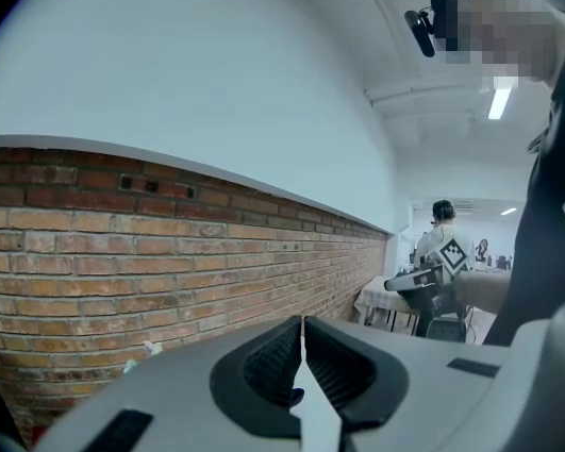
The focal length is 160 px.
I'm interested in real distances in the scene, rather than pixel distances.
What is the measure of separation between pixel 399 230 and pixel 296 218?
2.435 meters

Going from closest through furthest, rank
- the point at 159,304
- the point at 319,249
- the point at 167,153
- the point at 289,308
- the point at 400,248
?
1. the point at 167,153
2. the point at 159,304
3. the point at 289,308
4. the point at 319,249
5. the point at 400,248

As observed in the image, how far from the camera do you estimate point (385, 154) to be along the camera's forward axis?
71.75 inches

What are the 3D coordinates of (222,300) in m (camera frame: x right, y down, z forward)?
(-0.234, 0.283, 0.567)

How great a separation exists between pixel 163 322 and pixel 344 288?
131.8 centimetres

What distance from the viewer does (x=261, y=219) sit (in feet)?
2.280

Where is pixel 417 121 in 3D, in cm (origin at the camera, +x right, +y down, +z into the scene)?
(196.6, -162.6, 172.4)

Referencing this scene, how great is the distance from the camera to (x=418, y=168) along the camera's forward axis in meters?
2.237

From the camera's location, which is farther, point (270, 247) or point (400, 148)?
point (400, 148)

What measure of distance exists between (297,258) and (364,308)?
121.9cm

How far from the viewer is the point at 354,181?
104.4cm

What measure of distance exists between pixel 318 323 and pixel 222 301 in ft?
1.936

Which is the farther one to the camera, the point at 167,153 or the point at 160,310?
the point at 160,310

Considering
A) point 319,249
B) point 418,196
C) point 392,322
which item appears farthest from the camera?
point 418,196

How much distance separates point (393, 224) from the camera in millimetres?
2184

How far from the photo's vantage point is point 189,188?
494 millimetres

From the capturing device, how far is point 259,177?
0.511 metres

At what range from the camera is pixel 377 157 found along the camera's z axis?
59.13 inches

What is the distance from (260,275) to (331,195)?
54.3cm

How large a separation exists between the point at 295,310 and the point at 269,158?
2.607 feet

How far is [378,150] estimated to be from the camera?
1.551 meters

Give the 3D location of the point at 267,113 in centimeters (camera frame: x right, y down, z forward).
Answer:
(-5.8, -40.4, 52.0)

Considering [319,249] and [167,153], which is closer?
[167,153]
